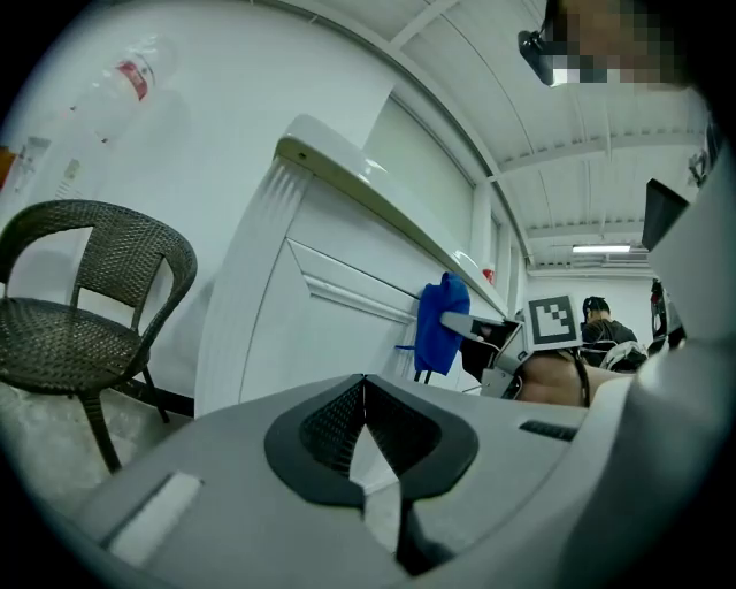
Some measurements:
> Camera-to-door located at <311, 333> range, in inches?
8.2 inches
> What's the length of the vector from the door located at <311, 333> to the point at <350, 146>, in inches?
9.4 inches
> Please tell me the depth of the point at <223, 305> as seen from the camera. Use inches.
5.8 inches
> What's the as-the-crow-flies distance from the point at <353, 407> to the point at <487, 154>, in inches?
105.2 inches
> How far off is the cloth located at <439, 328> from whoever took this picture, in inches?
10.6 inches
